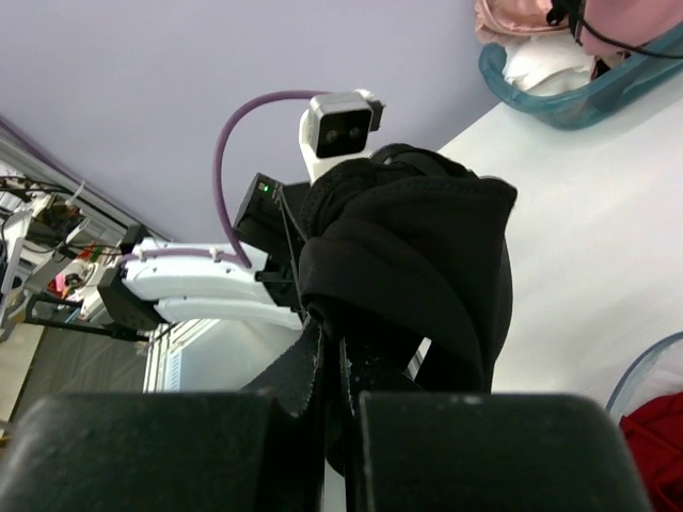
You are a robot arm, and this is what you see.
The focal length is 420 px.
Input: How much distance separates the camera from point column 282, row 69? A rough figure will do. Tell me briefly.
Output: Close to 64 cm.
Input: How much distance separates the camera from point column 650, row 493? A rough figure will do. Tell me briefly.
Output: Close to 33 cm.
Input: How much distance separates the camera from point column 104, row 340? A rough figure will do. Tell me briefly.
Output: Close to 342 cm.
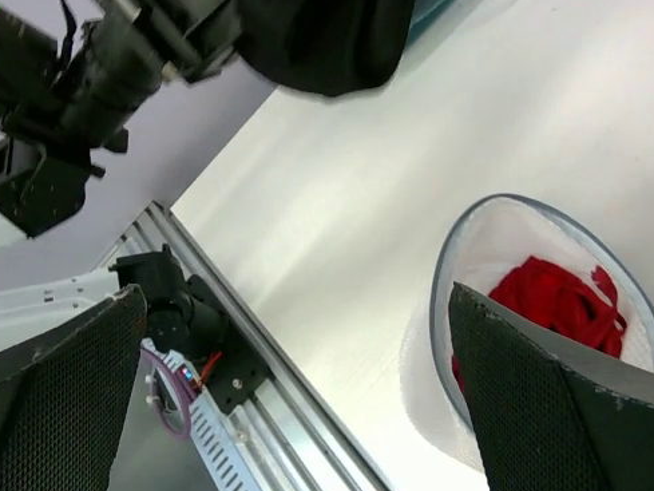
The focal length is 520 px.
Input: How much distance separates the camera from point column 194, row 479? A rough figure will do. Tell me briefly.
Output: Close to 56 cm.
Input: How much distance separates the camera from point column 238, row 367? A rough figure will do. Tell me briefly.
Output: Close to 58 cm.
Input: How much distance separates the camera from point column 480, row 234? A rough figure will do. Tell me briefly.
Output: Close to 39 cm.
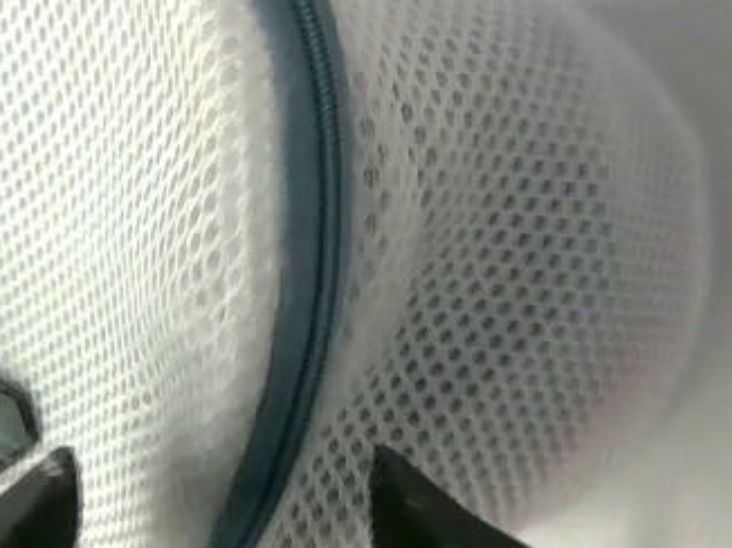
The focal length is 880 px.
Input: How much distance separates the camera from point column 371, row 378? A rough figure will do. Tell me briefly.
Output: Close to 14 cm.
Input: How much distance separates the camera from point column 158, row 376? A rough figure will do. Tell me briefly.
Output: Close to 14 cm.
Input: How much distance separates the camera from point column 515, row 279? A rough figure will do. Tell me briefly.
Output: Close to 16 cm.
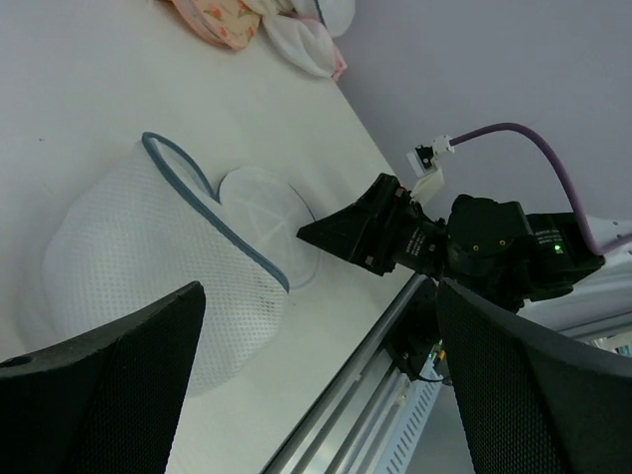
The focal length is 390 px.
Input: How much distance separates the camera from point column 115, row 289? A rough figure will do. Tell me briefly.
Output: Close to 26 cm.
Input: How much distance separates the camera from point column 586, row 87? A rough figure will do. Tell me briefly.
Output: Close to 62 cm.
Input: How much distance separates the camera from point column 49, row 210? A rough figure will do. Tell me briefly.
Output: Close to 32 cm.
